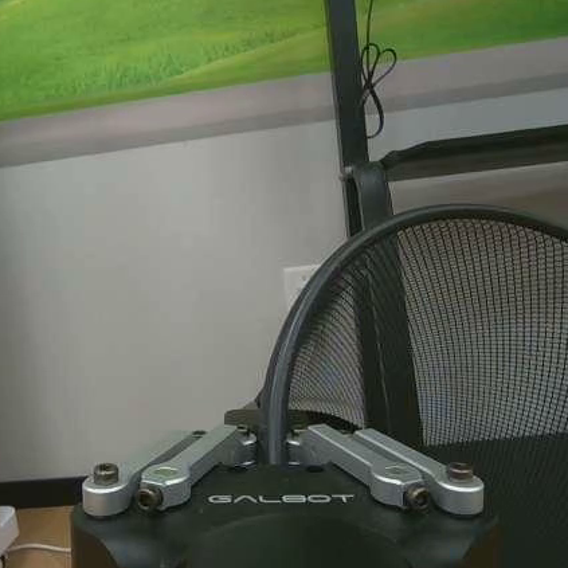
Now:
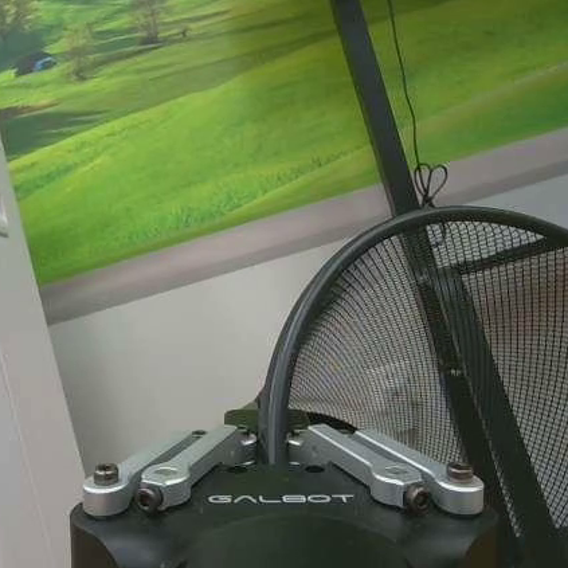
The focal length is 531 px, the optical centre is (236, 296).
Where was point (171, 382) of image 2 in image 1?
[83, 251]
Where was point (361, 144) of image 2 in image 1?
[318, 24]
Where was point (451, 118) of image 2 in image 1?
[421, 11]
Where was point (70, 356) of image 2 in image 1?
out of view
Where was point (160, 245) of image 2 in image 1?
[89, 102]
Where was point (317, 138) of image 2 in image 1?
[274, 9]
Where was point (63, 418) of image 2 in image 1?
out of view
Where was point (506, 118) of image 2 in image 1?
[478, 21]
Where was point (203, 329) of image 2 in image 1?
[124, 201]
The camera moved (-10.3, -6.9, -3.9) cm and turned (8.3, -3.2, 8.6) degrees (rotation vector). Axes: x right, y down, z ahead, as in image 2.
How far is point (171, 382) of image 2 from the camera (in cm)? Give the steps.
In image 1: (83, 251)
Lens distortion: small
With the camera's turn undone = (83, 251) rotated by (-8.3, 3.2, -8.6) degrees = (115, 349)
Shift in x = 115 - 171 = -56 px
Pixels from centre = 115 - 236 = -121 px
Depth = (focal length · move right - pixels from centre · move ahead) / shift = (531 · (-10.3) - (-121) · (-3.9)) / (-56) = (-5469.3 - 471.9) / (-56) = -5941.2 / (-56) = 106.1 cm
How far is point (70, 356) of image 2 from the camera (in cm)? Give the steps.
In image 1: out of view, so can't triangulate
Depth by eye ≈ 110.1 cm
